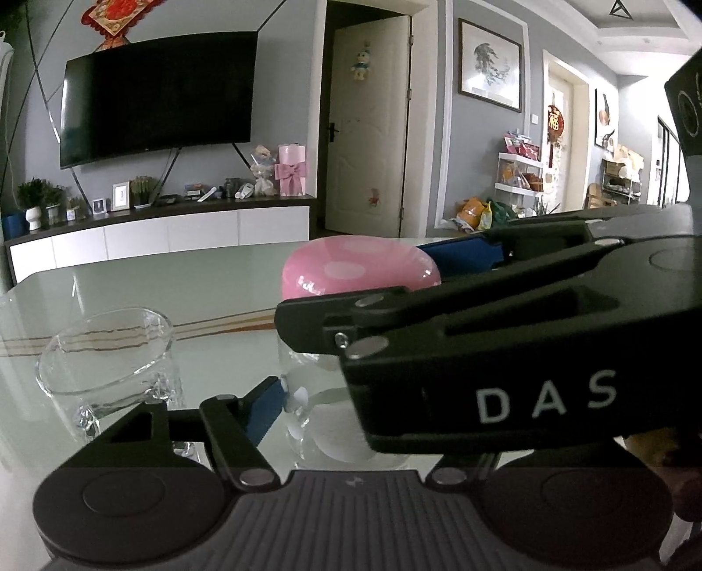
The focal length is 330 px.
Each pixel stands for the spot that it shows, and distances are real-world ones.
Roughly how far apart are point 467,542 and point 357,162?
2873 mm

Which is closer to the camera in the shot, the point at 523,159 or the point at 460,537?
the point at 460,537

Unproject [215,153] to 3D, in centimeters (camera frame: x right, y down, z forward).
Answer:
(-81.6, -85.9, 170.9)

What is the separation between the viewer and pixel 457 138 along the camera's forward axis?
2.17 metres

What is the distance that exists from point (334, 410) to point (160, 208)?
70.21 inches

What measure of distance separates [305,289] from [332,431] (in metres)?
0.06

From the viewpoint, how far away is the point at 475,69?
1957 mm

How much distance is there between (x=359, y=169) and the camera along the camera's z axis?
2.67 m

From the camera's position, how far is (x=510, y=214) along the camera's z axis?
234.2 cm

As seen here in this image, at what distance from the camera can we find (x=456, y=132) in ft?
7.07

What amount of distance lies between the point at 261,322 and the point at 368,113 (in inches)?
101.17

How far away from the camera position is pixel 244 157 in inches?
69.29

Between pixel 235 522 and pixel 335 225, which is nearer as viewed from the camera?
pixel 235 522

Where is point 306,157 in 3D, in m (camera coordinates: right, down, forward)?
(-0.287, -0.871, 1.893)

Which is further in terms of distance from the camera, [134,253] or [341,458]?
[134,253]

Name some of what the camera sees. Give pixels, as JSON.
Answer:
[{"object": "glass", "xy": [105, 347]}]

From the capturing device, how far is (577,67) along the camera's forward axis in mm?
2211

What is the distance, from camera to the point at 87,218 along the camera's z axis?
1460 millimetres
